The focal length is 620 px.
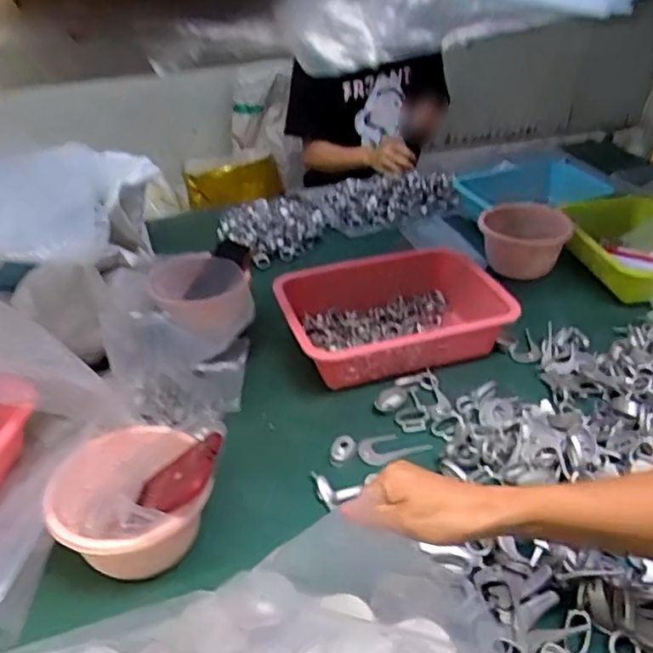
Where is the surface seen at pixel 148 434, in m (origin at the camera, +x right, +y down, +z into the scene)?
(-0.184, 0.112, 0.641)

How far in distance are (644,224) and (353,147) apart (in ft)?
2.74

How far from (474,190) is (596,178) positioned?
38.0 cm

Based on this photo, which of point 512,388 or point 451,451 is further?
point 512,388

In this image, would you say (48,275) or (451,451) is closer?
(451,451)

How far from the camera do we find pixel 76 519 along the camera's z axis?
585 millimetres

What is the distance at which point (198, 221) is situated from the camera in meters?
1.26

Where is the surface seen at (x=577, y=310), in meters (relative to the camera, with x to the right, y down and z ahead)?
(0.381, -0.024, 0.943)

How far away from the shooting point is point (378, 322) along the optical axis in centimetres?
94.0

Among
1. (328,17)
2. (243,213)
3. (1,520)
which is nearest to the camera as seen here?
(328,17)

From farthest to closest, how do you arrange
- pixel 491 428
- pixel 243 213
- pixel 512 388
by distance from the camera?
pixel 243 213 → pixel 512 388 → pixel 491 428

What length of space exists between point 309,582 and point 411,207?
94.1cm

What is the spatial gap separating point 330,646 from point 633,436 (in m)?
0.43

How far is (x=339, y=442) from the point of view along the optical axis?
72.1 centimetres

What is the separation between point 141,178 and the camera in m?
1.02

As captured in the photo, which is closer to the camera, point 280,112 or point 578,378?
point 578,378

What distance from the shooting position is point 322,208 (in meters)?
1.33

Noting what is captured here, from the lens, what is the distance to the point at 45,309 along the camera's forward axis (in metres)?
0.82

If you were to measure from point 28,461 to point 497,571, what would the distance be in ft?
1.85

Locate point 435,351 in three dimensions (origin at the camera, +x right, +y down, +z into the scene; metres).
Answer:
(0.152, 0.035, 0.866)

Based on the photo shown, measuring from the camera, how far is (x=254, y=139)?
91.43 inches

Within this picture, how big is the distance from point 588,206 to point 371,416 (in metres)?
0.63

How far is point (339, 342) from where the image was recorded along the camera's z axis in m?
0.90
